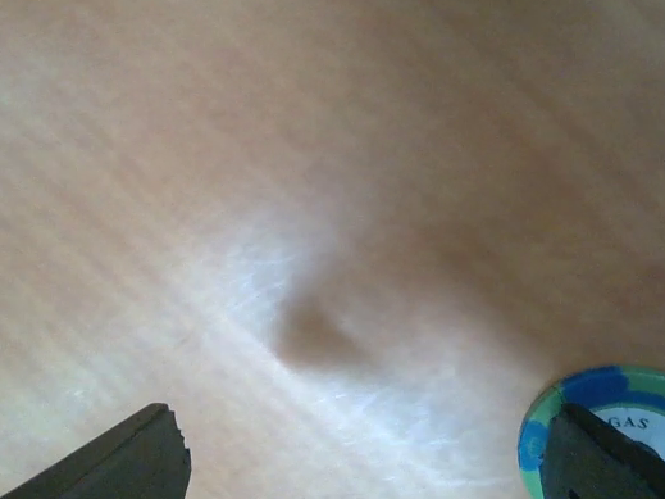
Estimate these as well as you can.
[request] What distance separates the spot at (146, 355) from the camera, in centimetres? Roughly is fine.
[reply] 13 centimetres.
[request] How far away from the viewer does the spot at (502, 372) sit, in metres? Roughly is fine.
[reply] 0.10 metres.
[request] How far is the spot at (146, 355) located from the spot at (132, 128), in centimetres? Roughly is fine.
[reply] 6 centimetres.
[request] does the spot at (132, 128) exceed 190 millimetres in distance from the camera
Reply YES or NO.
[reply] NO.
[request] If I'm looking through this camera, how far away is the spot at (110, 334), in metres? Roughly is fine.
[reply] 0.13 metres.
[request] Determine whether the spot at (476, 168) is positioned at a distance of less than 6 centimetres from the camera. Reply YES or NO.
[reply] NO.
